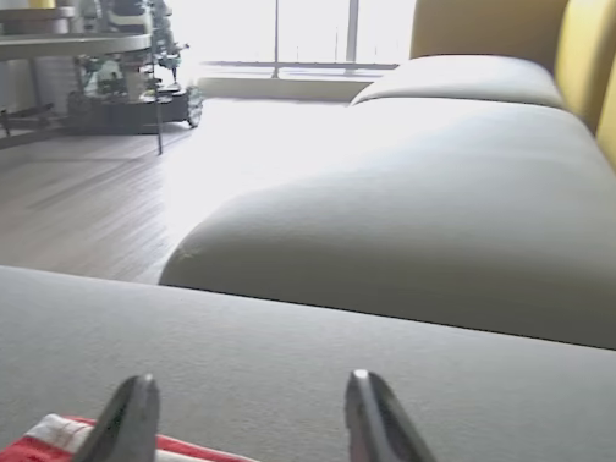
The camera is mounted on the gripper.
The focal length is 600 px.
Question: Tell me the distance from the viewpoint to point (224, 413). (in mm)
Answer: 334 mm.

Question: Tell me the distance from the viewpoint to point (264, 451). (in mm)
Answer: 303 mm.

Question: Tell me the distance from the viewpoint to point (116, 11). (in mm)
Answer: 2614 mm.

